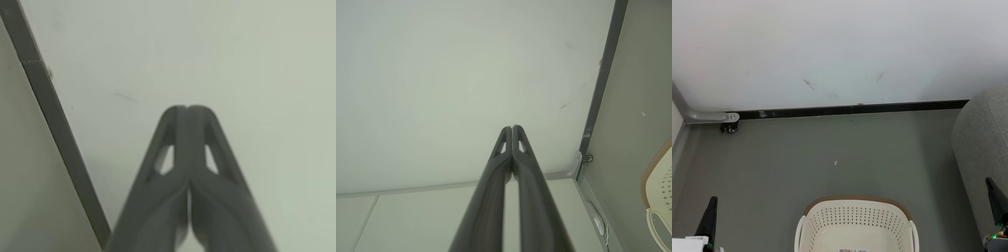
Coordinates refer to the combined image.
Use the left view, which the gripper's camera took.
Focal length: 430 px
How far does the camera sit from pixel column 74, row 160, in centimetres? Close to 105.0 cm.
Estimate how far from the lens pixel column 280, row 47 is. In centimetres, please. 74.0 cm.
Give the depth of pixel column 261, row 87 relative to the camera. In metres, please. About 0.799 m from the camera.
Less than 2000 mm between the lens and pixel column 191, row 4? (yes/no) Yes.
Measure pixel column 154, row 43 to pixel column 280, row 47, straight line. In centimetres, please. Estimated: 23.3 cm.
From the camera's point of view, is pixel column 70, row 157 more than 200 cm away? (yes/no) No.
